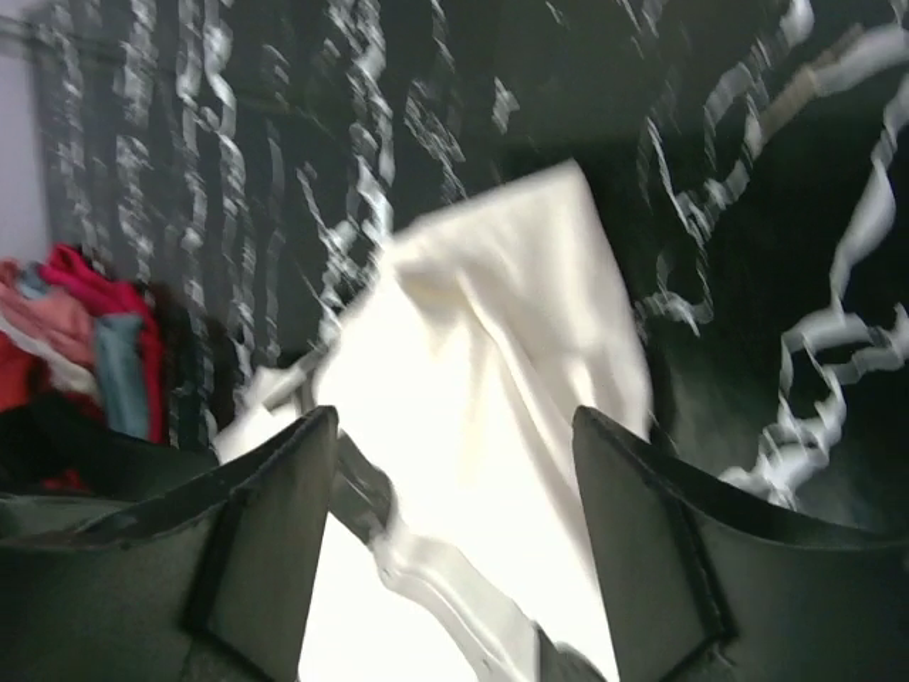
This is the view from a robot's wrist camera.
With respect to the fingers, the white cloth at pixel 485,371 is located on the right.
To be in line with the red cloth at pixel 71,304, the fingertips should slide 31.4 centimetres to the left.
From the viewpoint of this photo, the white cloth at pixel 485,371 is 20.3 centimetres away.
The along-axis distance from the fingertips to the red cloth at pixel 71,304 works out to 23.6 centimetres.
